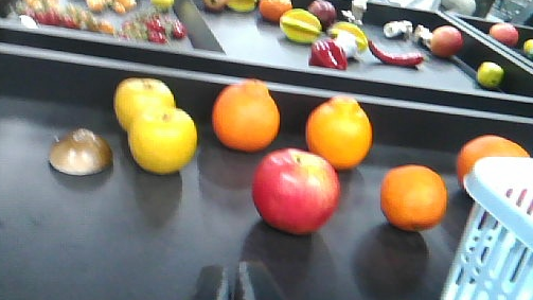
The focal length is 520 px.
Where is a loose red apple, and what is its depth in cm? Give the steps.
Pixel: (297, 189)
Endpoints: (254, 177), (337, 205)
Size in the image = √((337 - 254)² + (205 - 177)²) = 88 px
Real size ≈ 9.6 cm
Distance = focal length × real size / size in the image = 520 × 9.6 / 88 = 56.7 cm
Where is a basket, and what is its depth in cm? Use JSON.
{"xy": [521, 176], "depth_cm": 47.7}
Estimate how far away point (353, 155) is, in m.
0.724
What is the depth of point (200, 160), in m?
0.702
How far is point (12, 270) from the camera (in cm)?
45.1
